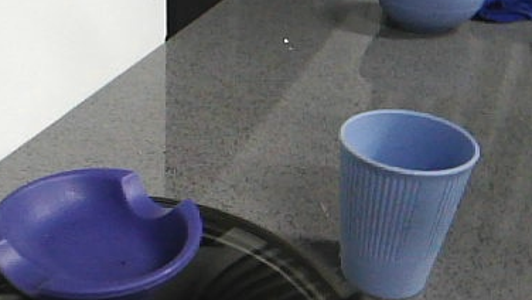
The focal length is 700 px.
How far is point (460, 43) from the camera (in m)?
0.865
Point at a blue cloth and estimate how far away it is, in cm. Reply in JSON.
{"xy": [508, 3], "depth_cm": 95.0}
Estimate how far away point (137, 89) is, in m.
0.722
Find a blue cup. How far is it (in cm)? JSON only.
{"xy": [411, 211], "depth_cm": 41.2}
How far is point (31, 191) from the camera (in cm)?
22.0
